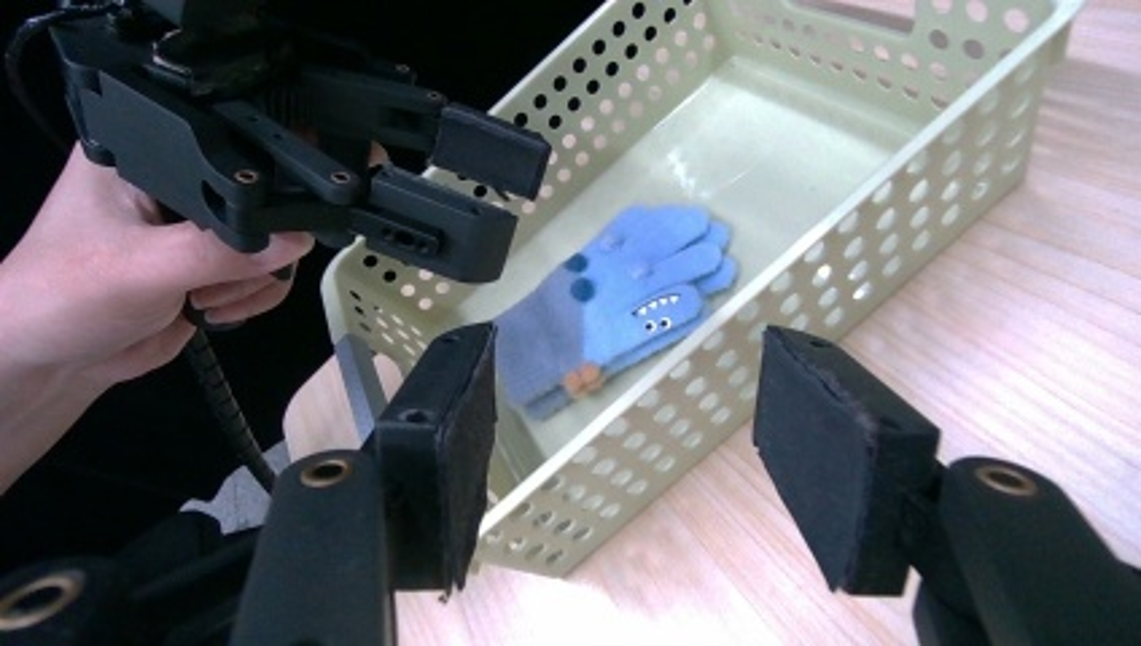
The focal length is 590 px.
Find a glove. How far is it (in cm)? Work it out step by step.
Location: (614, 305)
Edges: (509, 397), (716, 221)
Apparent span = sqrt((716 - 509)**2 + (397 - 221)**2) = 272 px
True span ~ 14.0 cm
Depth = focal length * true span / apparent span = 590 * 14.0 / 272 = 30.4 cm
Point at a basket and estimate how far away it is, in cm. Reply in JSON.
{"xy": [814, 119], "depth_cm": 31.6}
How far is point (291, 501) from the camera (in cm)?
6.2
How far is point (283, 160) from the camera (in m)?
0.156
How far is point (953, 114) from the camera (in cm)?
18.1
